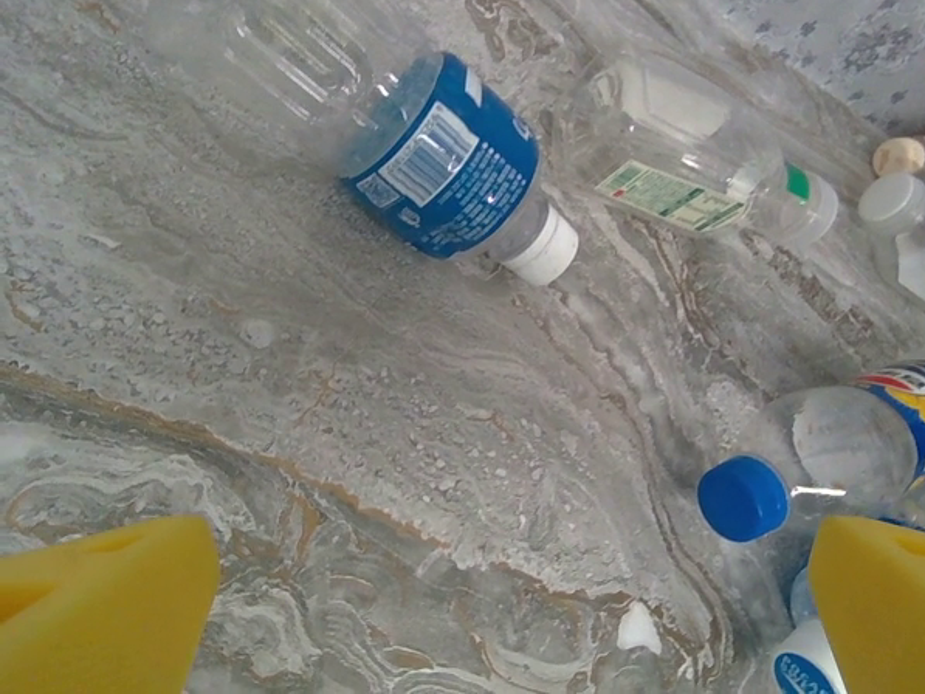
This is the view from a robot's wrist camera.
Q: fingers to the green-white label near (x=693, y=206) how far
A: 236 millimetres
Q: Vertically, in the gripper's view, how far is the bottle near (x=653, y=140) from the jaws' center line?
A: up by 31 millimetres
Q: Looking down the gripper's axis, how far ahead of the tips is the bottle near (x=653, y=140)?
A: 195 millimetres
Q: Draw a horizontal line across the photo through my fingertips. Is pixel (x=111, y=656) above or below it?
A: below
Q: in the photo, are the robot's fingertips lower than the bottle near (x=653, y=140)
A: yes
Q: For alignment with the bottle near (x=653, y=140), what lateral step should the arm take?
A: right by 59 millimetres
